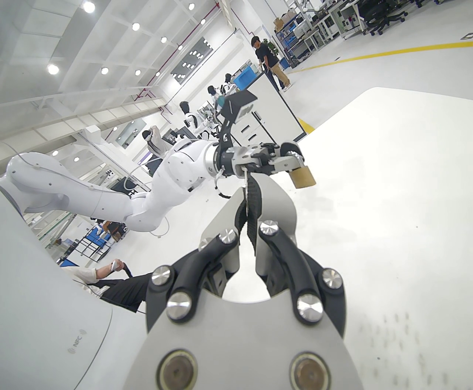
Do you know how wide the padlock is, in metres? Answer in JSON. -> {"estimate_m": 0.033}
